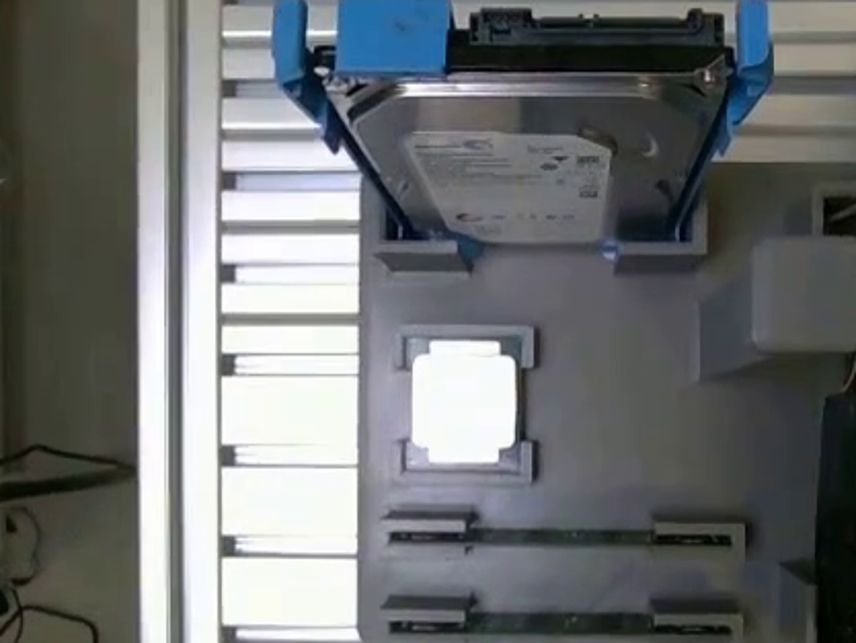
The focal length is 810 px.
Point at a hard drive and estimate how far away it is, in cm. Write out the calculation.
Position in the image: (510, 128)
Edges: (313, 118), (733, 127)
Size in pixels = sqrt((733 - 313)^2 + (127 - 118)^2) = 420 px
Physical size ≈ 11.1 cm
Distance from the camera = focal length * physical size / size in pixels = 810 * 11.1 / 420 = 21.4 cm
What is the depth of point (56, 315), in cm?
118.4
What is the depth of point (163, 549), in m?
0.350
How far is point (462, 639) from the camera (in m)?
0.325
